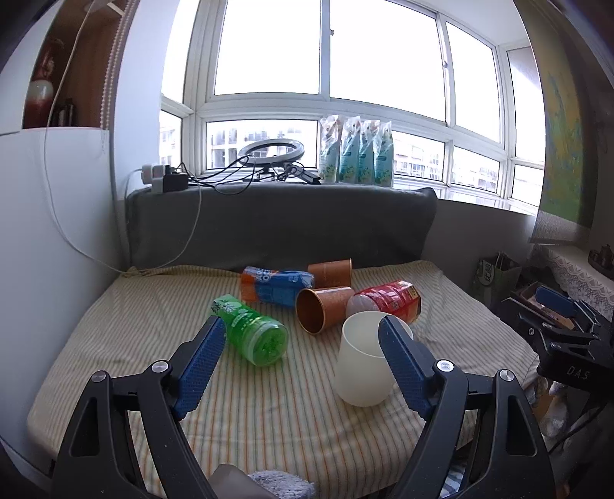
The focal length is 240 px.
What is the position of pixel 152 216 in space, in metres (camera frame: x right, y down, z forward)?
(-0.375, -0.096, 0.497)

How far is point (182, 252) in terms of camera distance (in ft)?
1.724

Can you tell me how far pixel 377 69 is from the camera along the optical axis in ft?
3.506

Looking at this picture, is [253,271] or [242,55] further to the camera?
[242,55]

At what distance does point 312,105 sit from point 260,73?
0.362m

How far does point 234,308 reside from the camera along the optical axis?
0.315 metres

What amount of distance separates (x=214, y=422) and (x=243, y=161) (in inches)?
30.32

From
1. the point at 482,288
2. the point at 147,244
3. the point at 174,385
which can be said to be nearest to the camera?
the point at 174,385

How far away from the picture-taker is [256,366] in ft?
0.931

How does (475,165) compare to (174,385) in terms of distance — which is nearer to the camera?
(174,385)

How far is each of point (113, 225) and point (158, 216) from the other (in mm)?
155

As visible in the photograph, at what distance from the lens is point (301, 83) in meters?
1.062

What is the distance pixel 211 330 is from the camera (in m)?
0.097

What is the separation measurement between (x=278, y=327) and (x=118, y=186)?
1.882 feet

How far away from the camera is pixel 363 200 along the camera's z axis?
1.826 feet

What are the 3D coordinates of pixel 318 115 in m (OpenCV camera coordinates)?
(0.084, -0.762, 1.125)

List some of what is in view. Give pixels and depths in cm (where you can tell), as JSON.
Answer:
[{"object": "green bottle", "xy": [253, 332], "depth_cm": 26.7}, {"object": "blue-orange bottle", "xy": [276, 286], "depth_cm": 38.8}, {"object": "grey cushion", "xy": [279, 222], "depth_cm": 54.7}, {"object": "striped cloth", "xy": [268, 402], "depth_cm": 23.1}, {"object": "white cup", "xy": [360, 364], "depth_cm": 19.7}, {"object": "ring light", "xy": [272, 152]}]

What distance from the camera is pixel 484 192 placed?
1429 mm
